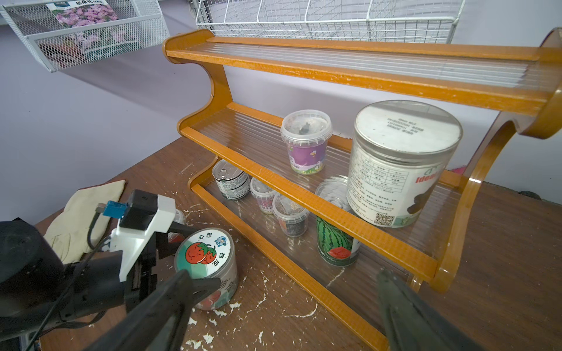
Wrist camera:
The big white-lidded tin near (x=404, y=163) lies ahead of the gripper tips, along the gripper axis, by 8 cm.
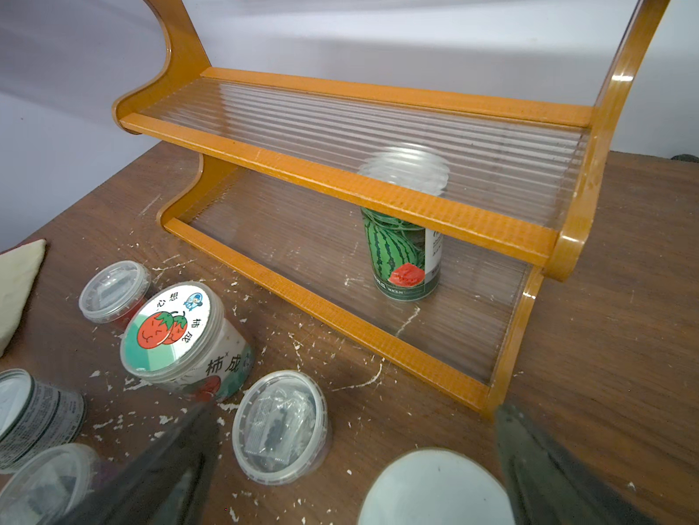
The white-lidded tin near (x=435, y=491) lies ahead of the gripper tips, along the gripper axis, by 2 cm.
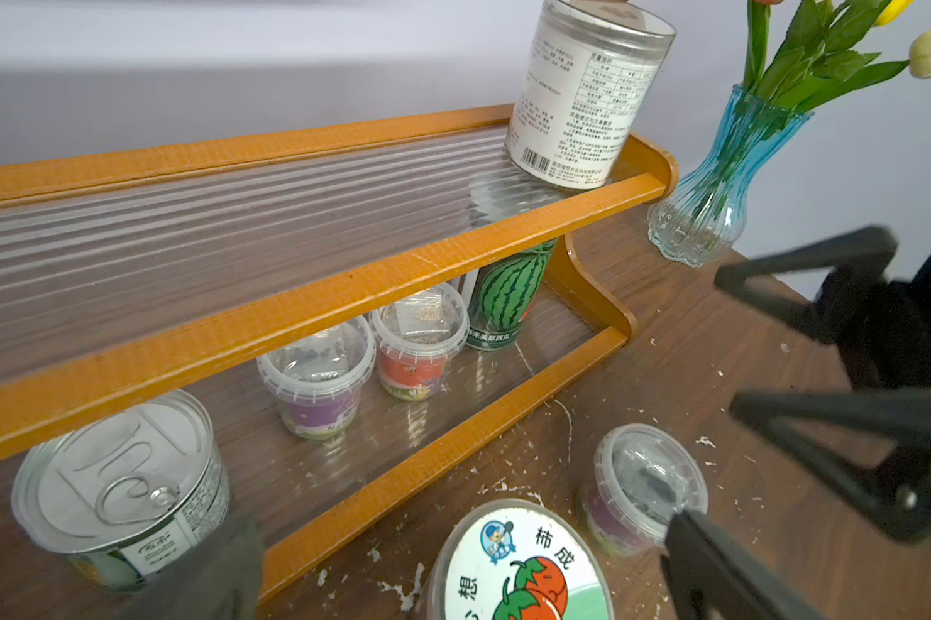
The cups lie ahead of the gripper tips, along the gripper axis, by 14 cm.
